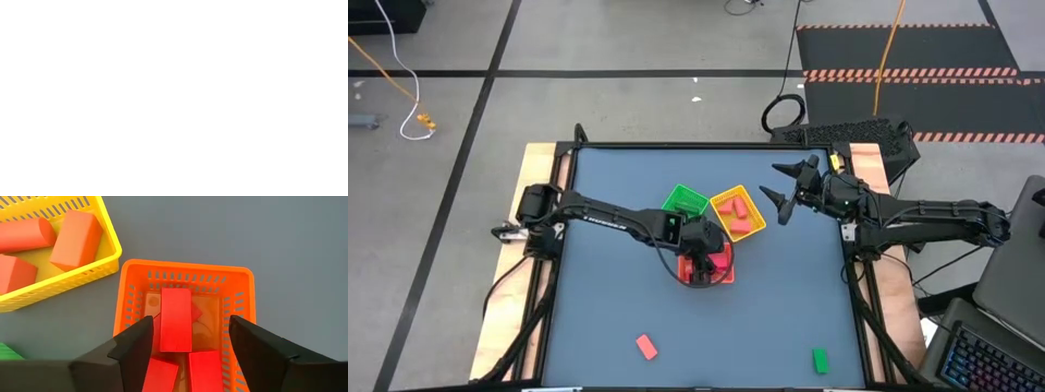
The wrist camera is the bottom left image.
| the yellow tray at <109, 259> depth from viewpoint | 15.9 cm |
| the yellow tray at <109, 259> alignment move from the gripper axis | 7.0 cm to the left and 3.2 cm up |
